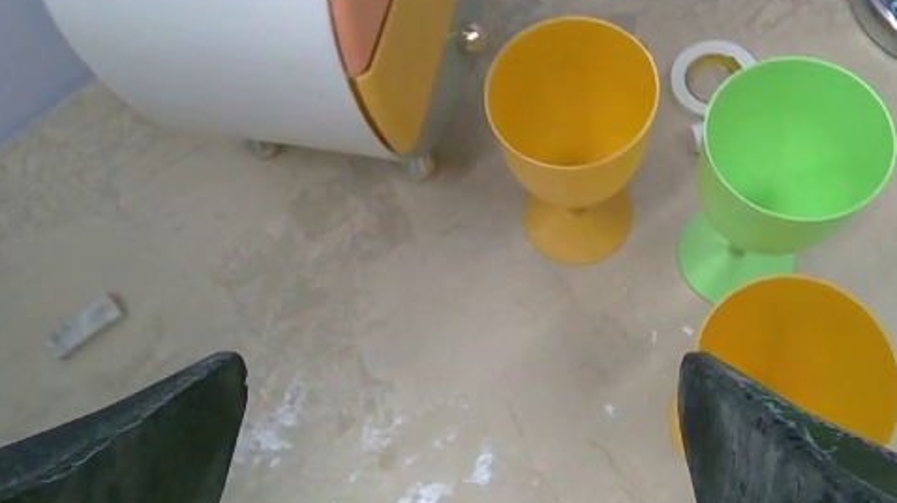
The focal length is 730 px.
<question>Find: distance between gripper tips and the tape roll seen at [714, 53]. Give it in mm. Digits only.</question>
<answer>442</answer>
